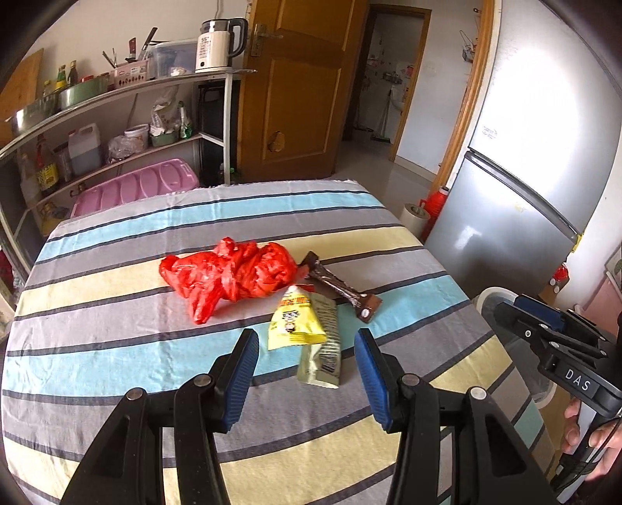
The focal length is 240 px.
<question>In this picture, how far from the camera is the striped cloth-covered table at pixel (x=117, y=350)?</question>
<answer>~148 millimeters</answer>
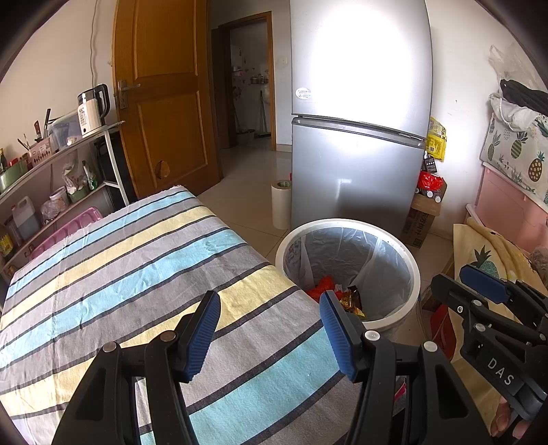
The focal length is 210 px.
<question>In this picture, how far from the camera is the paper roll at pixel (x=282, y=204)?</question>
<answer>~1090 millimeters</answer>
